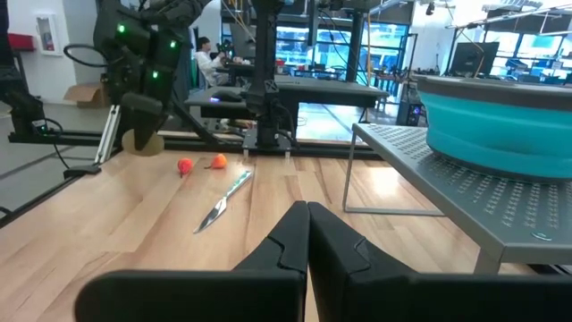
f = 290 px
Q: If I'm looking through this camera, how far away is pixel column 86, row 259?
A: 0.349 m
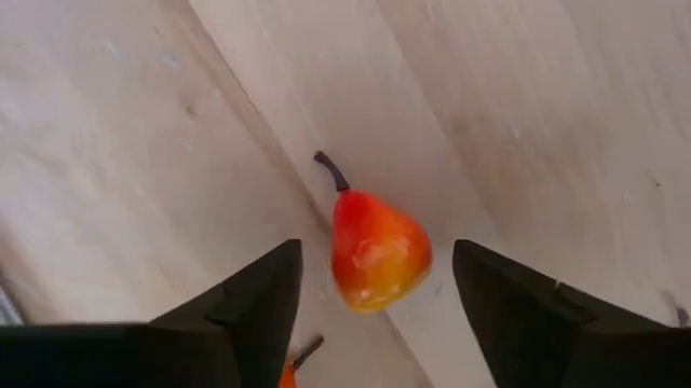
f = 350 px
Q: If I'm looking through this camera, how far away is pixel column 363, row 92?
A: 0.104 m
